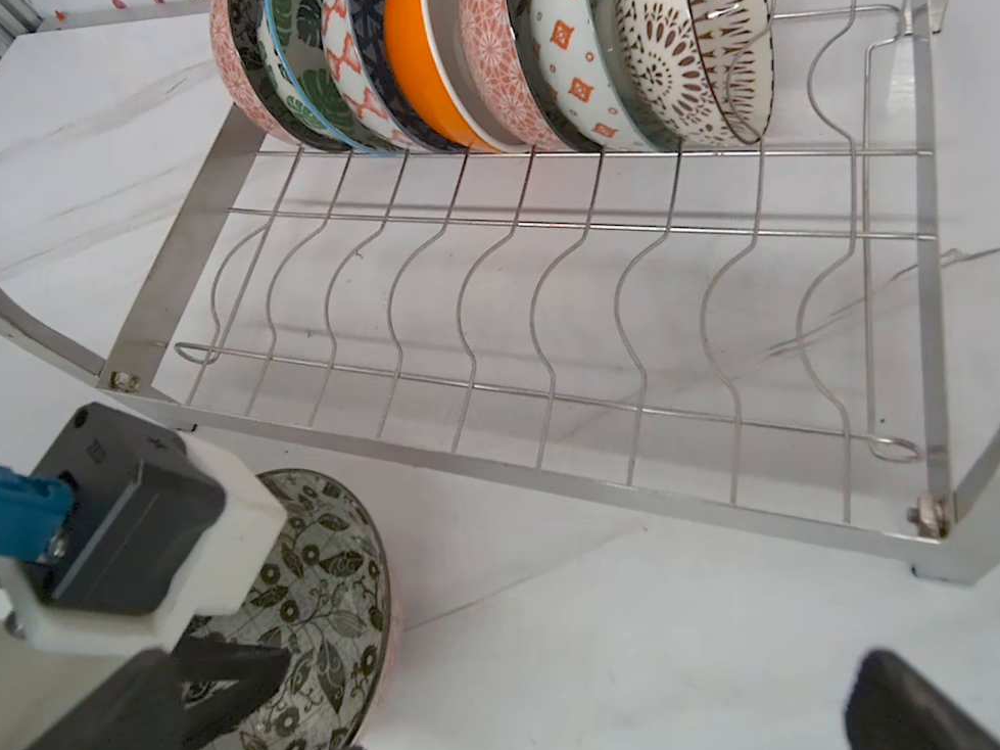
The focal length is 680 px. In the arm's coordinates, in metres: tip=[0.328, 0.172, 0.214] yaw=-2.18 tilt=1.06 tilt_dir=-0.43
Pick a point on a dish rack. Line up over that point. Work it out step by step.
Dish rack: at (638, 332)
Spot straight below the gripper: (664, 733)
Error right in the picture ≈ 0.009 m (as if seen from straight overhead; perspective puts the point's pixel left of the landing spot)
Error up in the picture ≈ 0.158 m
Picture right, in the arm's axes = (cos(yaw), sin(yaw)) = (cos(-2.18), sin(-2.18)) = (-0.572, -0.820)
Picture up, in the arm's axes = (-sin(yaw), cos(yaw)) = (0.820, -0.572)
Move = error right · picture right + error up · picture up = 0.009 · (-0.572, -0.820) + 0.158 · (0.820, -0.572) = (0.124, -0.098) m
Target = tip + move = (0.328, 0.172) + (0.124, -0.098) = (0.452, 0.074) m
Distance to move = √(0.124² + (-0.098)²) = 0.158 m
Lined up to begin with (within 0.02 m)? 0.158 ≥ 0.02, so no
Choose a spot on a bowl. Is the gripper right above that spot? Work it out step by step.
Bowl: at (666, 34)
Spot straight below the gripper: (664, 733)
Error right in the picture ≈ 0.043 m
Error up in the picture ≈ 0.216 m
Picture right, in the arm's axes = (cos(yaw), sin(yaw)) = (cos(-2.18), sin(-2.18)) = (-0.572, -0.820)
Picture up, in the arm's axes = (-sin(yaw), cos(yaw)) = (0.820, -0.572)
Move = error right · picture right + error up · picture up = 0.043 · (-0.572, -0.820) + 0.216 · (0.820, -0.572) = (0.153, -0.159) m
Target = tip + move = (0.328, 0.172) + (0.153, -0.159) = (0.481, 0.013) m
Distance to move = √(0.153² + (-0.159)²) = 0.221 m
Lined up (within 0.02 m)? 0.221 ≥ 0.02, so no
